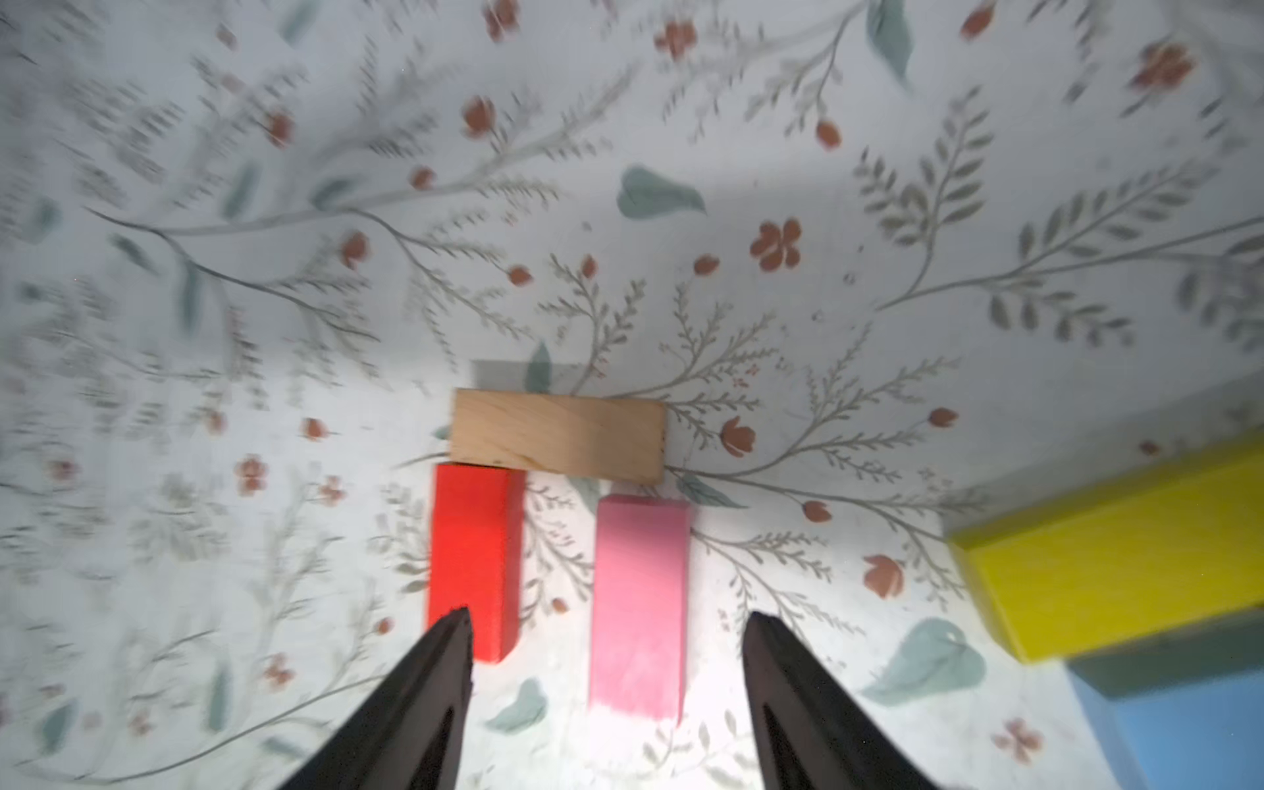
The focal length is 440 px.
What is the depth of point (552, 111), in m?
0.17
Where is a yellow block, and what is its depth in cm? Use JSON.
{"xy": [1134, 557], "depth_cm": 10.7}
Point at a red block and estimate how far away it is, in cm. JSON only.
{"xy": [476, 519], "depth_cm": 15.1}
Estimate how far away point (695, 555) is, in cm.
14.6
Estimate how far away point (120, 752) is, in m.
0.21
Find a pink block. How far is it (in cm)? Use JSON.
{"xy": [642, 528], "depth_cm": 13.6}
